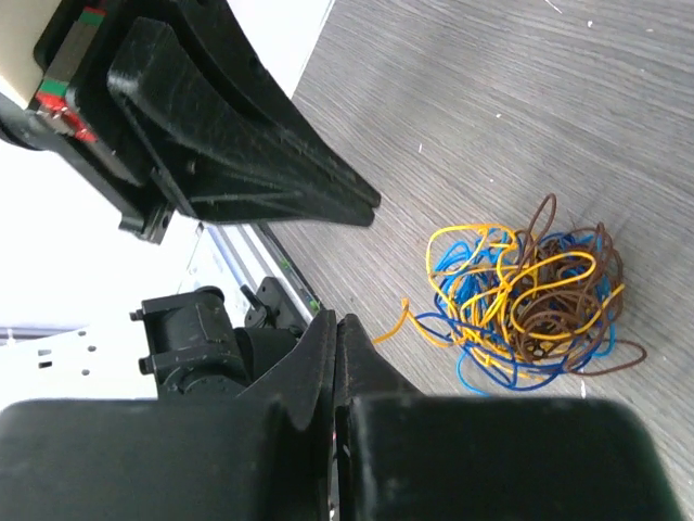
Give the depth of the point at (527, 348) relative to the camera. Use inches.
10.1

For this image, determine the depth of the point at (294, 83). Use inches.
21.2

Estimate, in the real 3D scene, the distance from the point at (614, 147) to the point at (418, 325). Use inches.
6.9

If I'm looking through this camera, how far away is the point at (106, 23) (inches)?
5.0

